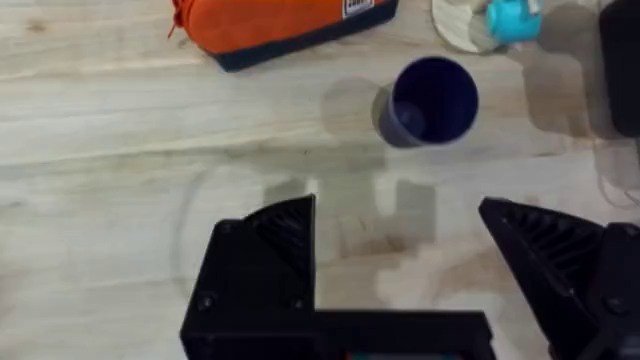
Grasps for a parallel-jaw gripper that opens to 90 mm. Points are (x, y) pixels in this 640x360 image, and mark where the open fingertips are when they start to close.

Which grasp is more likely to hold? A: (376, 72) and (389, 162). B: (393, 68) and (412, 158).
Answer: B

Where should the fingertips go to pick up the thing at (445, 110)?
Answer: [[395, 70], [454, 147]]

